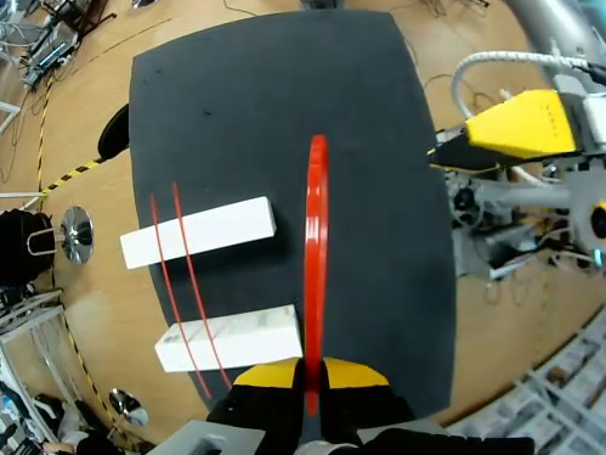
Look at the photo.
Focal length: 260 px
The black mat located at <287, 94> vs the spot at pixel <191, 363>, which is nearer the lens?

Should be the spot at pixel <191, 363>.

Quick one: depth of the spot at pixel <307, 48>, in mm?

Somewhere near 487 mm.

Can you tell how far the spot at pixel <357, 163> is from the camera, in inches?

The camera is 20.1 in from the spot at pixel <357, 163>.

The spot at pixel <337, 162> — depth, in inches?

It's about 20.0 in away.

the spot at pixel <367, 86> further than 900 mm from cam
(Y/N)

N.

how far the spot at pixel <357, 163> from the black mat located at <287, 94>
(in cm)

Estimated: 21.0 cm.

